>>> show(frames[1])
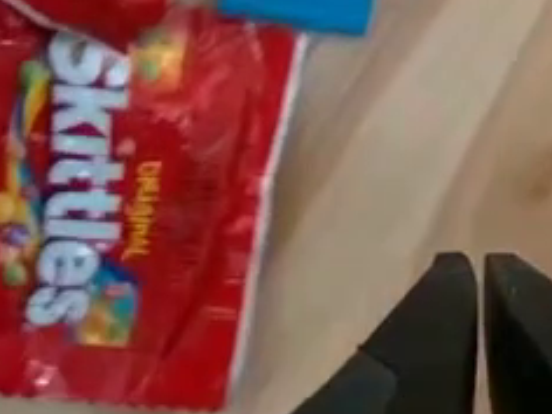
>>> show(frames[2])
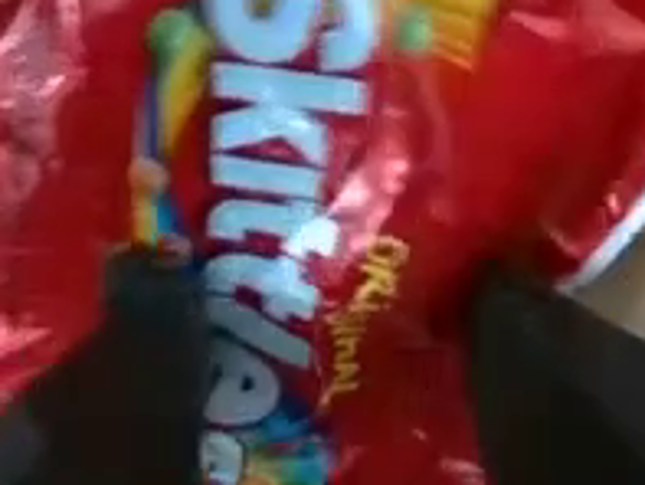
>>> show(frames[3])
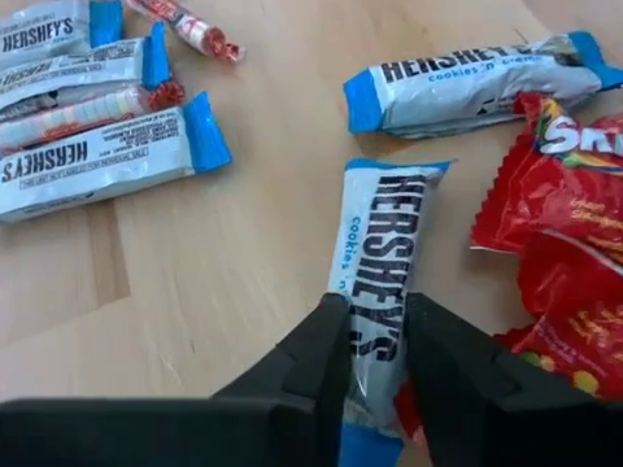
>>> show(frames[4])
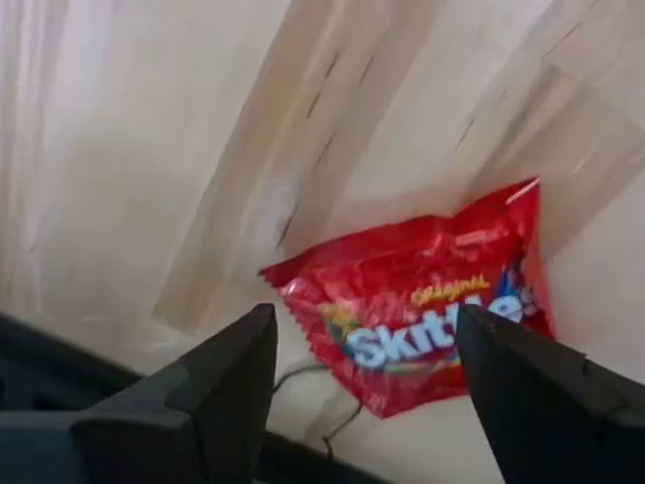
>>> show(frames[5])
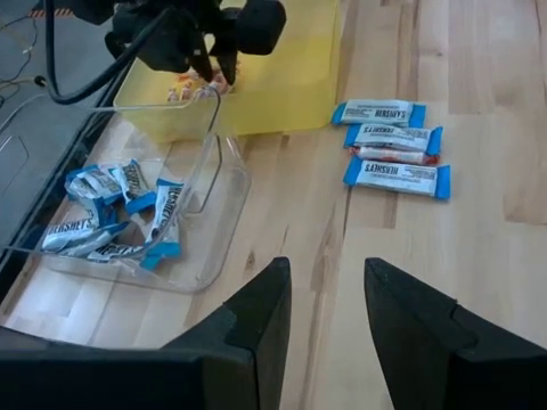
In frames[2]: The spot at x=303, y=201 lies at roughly 8.9 cm from the camera.
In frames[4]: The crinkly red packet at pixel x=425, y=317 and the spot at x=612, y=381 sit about 5.9 cm from each other.
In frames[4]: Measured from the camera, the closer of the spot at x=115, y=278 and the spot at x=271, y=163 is the spot at x=271, y=163.
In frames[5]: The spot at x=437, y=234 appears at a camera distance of 30.5 cm.
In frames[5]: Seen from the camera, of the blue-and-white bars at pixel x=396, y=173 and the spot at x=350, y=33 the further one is the spot at x=350, y=33.
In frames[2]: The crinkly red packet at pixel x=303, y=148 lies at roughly 8.8 cm from the camera.
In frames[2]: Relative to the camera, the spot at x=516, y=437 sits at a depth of 9.4 cm.
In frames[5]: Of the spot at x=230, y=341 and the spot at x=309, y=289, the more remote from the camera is the spot at x=309, y=289.
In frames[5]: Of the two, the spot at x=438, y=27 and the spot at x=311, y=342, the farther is the spot at x=438, y=27.
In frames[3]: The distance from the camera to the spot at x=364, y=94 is 14.6 cm.
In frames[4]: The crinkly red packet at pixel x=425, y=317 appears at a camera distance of 12.3 cm.
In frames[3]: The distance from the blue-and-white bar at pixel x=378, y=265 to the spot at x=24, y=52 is 17.5 cm.
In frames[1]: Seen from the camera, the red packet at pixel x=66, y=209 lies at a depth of 16.2 cm.
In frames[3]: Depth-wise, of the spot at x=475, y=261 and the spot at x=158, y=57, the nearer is the spot at x=475, y=261.
